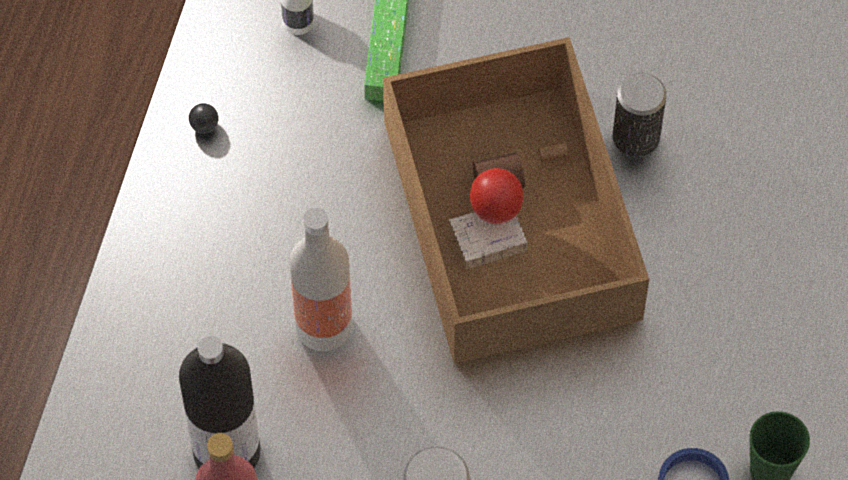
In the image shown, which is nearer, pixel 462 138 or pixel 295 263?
pixel 295 263

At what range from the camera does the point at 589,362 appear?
3640 mm

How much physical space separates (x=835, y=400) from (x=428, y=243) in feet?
1.87

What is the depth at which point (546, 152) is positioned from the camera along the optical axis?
12.345 ft

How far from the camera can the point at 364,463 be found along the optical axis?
3.57 m

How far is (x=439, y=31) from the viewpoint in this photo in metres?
3.88

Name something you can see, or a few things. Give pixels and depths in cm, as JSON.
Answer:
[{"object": "cylinder", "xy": [553, 152], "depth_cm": 376.4}, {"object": "cup", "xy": [777, 446], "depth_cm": 355.8}]

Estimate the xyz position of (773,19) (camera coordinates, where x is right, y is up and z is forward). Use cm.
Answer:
(49.2, 31.1, 388.8)

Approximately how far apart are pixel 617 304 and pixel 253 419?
50.8cm

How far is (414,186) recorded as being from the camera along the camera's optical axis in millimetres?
3628

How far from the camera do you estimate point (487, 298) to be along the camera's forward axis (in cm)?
368.0

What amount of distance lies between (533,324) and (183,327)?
0.47 m

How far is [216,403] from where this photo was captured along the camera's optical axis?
3.35 meters

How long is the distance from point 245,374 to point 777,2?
102.6 centimetres

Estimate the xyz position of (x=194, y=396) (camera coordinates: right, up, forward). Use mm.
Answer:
(-279, -190, 3353)

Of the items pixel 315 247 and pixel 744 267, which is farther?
pixel 744 267

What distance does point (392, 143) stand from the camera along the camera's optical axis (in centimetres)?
376.8
